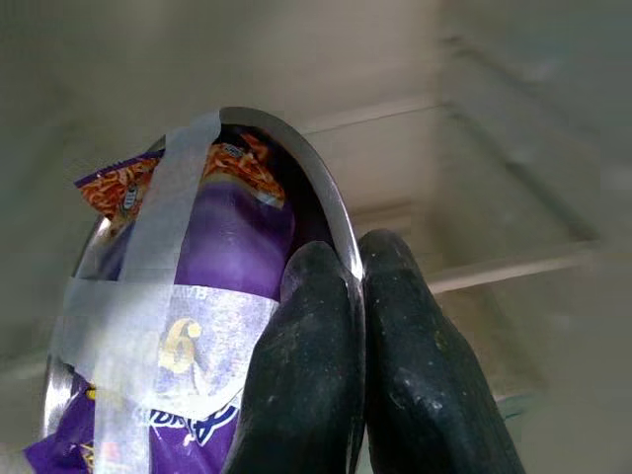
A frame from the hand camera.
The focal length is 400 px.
(1) How far is the surface at (367,276) from me, looking through this camera?
Solution: Around 8.0 cm
(2) How far away from the viewer does the purple snack packet seen at (212,247) sit?
Solution: Around 11.3 cm
(3) What is the distance between the camera and the surface at (308,298)?
Solution: Around 6.8 cm
